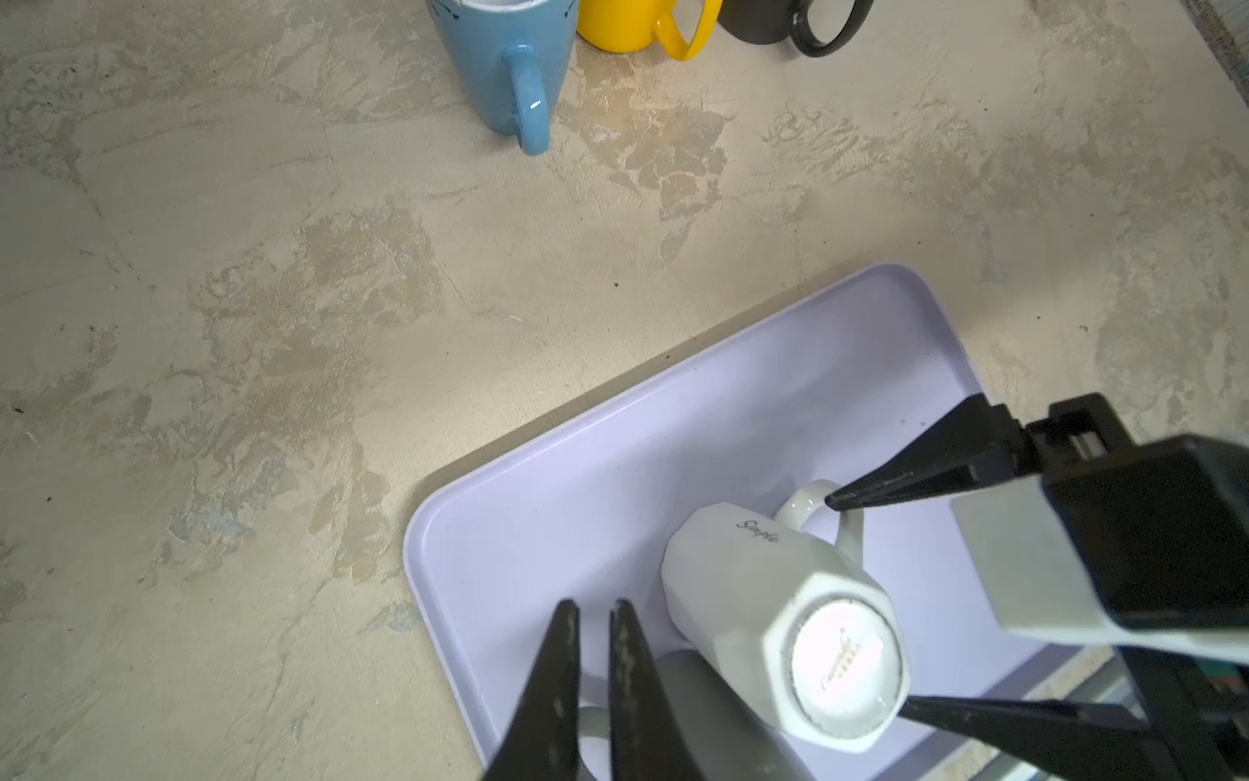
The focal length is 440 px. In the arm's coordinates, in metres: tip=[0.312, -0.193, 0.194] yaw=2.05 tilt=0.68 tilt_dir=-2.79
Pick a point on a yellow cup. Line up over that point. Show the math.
Yellow cup: at (618, 30)
Spot straight below the gripper: (575, 529)
Gap right in the picture ≈ 0.025 m
Gap up in the picture ≈ 0.297 m
Picture right, in the arm's axes = (cos(yaw), sin(yaw)) = (cos(2.05), sin(2.05)) = (-0.461, 0.887)
Picture up, in the arm's axes = (-sin(yaw), cos(yaw)) = (-0.887, -0.461)
Move = gap right × picture right + gap up × picture up = 0.025 × (-0.461, 0.887) + 0.297 × (-0.887, -0.461) = (-0.275, -0.115) m
Goal = tip + move = (0.312, -0.193) + (-0.275, -0.115) = (0.037, -0.308) m
Length of the move = √((-0.275)² + (-0.115)²) = 0.298 m
Lined up before moving (within 0.02 m)? 0.298 ≥ 0.02, so no
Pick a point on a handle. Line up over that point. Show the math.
Handle: at (518, 58)
Spot straight below the gripper: (575, 529)
Gap right in the picture ≈ -0.032 m
Gap up in the picture ≈ 0.215 m
Picture right, in the arm's axes = (cos(yaw), sin(yaw)) = (cos(2.05), sin(2.05)) = (-0.461, 0.887)
Picture up, in the arm's axes = (-sin(yaw), cos(yaw)) = (-0.887, -0.461)
Move = gap right × picture right + gap up × picture up = -0.032 × (-0.461, 0.887) + 0.215 × (-0.887, -0.461) = (-0.176, -0.127) m
Goal = tip + move = (0.312, -0.193) + (-0.176, -0.127) = (0.136, -0.320) m
Length of the move = √((-0.176)² + (-0.127)²) = 0.217 m
Lined up before moving (within 0.02 m)? 0.217 ≥ 0.02, so no
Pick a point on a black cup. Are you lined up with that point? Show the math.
Black cup: at (743, 25)
Spot straight below the gripper: (575, 529)
Gap right in the picture ≈ 0.121 m
Gap up in the picture ≈ 0.333 m
Picture right, in the arm's axes = (cos(yaw), sin(yaw)) = (cos(2.05), sin(2.05)) = (-0.461, 0.887)
Picture up, in the arm's axes = (-sin(yaw), cos(yaw)) = (-0.887, -0.461)
Move = gap right × picture right + gap up × picture up = 0.121 × (-0.461, 0.887) + 0.333 × (-0.887, -0.461) = (-0.351, -0.046) m
Goal = tip + move = (0.312, -0.193) + (-0.351, -0.046) = (-0.039, -0.239) m
Length of the move = √((-0.351)² + (-0.046)²) = 0.354 m
Lined up (within 0.02 m)? 0.354 ≥ 0.02, so no
